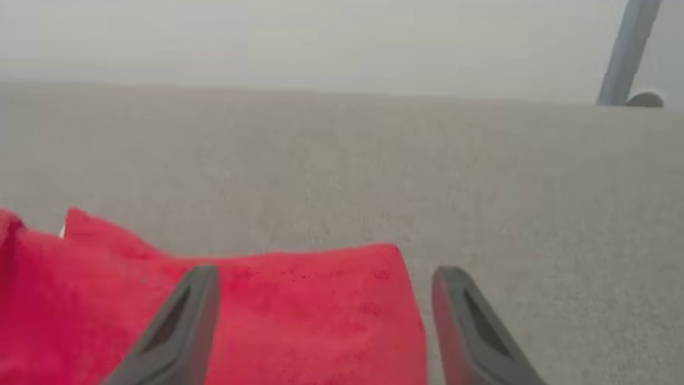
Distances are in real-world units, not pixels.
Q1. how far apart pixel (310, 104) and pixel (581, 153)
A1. 20.6 centimeters.

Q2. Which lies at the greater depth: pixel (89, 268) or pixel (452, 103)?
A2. Pixel (452, 103).

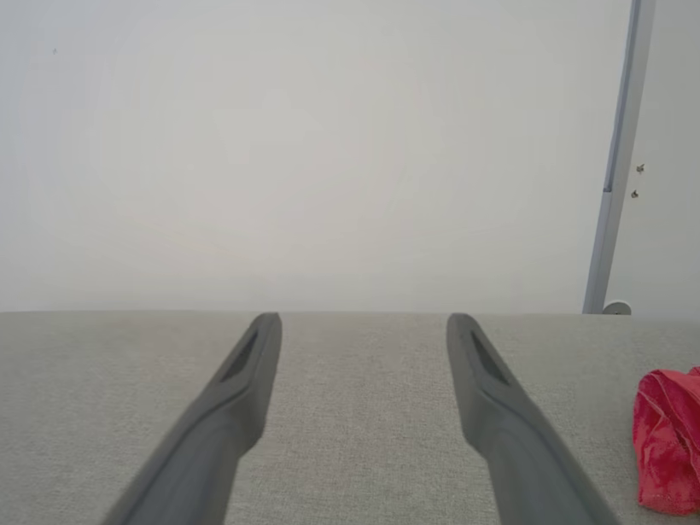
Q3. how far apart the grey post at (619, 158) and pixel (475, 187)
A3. 20.3 centimeters.

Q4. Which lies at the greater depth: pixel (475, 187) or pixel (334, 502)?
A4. Pixel (475, 187).

